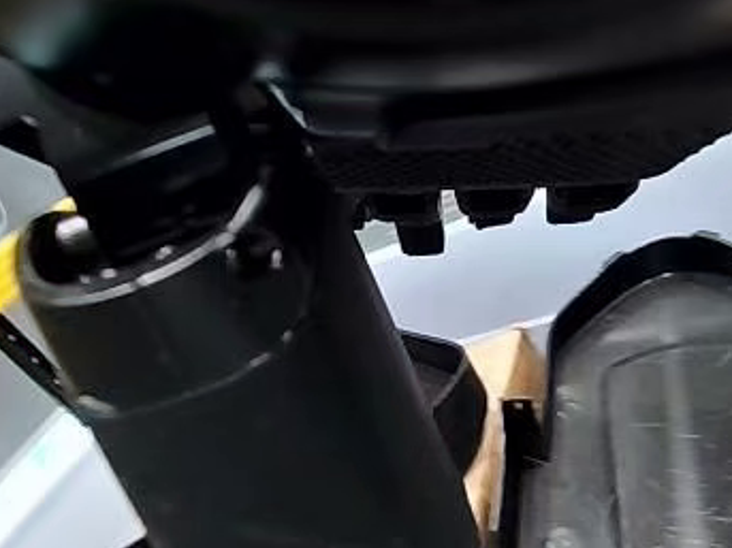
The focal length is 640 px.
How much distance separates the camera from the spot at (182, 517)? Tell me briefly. Relative to the camera, the spot at (182, 517) sits at a depth of 68 mm.
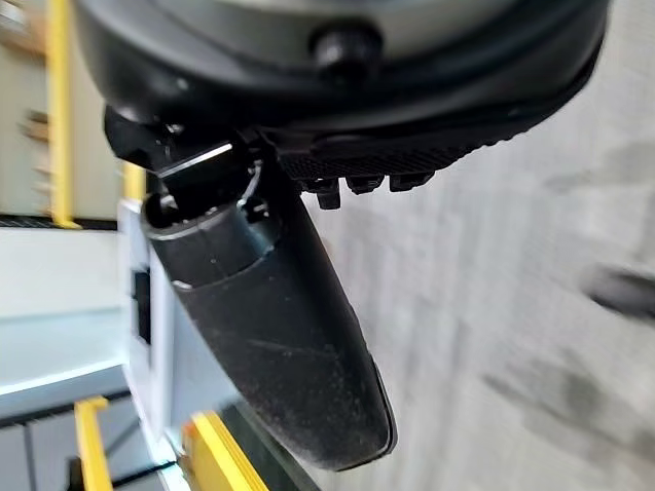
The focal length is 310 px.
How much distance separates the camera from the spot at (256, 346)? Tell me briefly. Relative to the camera, the spot at (256, 346) sits at a depth of 68 mm.
